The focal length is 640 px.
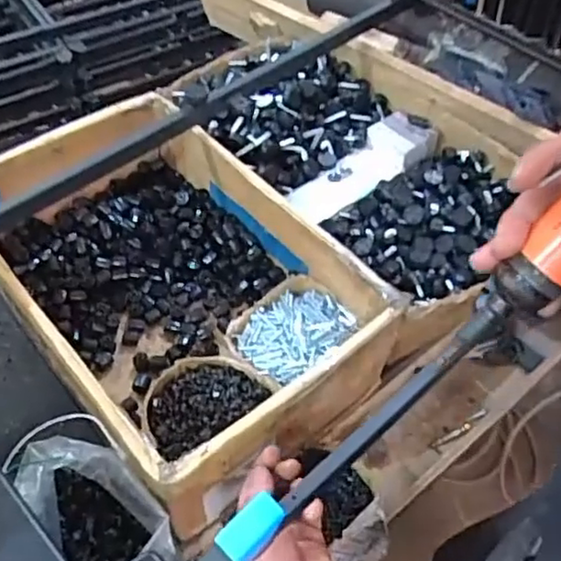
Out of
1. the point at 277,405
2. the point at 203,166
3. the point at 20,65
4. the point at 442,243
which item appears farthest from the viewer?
the point at 20,65

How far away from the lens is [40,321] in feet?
2.282

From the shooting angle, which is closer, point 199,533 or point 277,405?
point 277,405

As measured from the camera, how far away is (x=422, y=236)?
89.8 cm

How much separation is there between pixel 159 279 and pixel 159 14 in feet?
3.321

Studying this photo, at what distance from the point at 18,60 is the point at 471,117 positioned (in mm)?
1122

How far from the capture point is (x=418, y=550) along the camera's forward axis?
1431 millimetres

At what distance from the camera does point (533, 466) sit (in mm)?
1431

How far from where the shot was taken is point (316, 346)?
0.797 meters

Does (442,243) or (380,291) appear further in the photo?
(442,243)

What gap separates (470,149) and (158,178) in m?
0.482

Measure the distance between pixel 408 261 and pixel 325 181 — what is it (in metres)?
0.196

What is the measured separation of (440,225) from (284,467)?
1.411 feet

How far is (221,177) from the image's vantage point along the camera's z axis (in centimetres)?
91.3

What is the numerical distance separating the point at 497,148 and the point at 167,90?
0.518 metres

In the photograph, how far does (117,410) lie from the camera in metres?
0.636

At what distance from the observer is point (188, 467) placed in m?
0.607

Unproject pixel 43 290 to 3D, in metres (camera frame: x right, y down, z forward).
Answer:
(-0.331, 0.013, 0.890)

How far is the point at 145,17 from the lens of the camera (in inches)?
65.03

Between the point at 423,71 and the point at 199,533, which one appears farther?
the point at 423,71

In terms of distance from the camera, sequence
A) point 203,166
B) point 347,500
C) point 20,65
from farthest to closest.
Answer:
point 20,65, point 203,166, point 347,500

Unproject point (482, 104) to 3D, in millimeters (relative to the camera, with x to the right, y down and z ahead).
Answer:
(298, -260, 957)

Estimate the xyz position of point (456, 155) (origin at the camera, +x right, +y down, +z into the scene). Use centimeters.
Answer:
(26.3, -18.8, 97.2)
